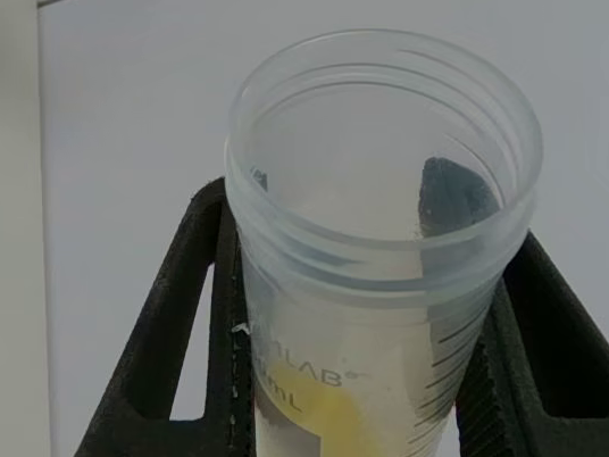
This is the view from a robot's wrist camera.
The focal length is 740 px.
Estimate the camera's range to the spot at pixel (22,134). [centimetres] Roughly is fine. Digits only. 38
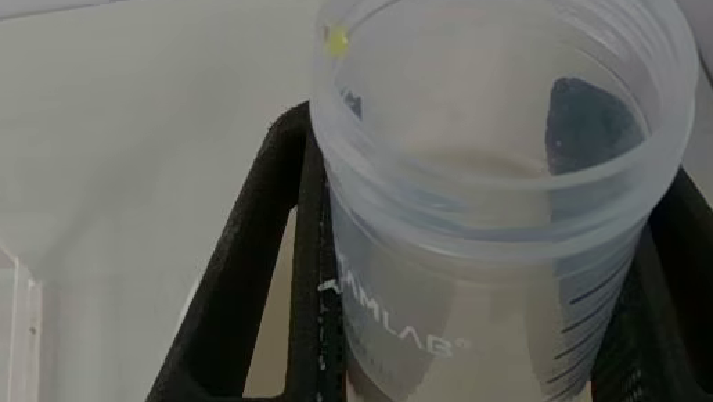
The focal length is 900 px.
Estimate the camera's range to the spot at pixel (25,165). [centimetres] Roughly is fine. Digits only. 27
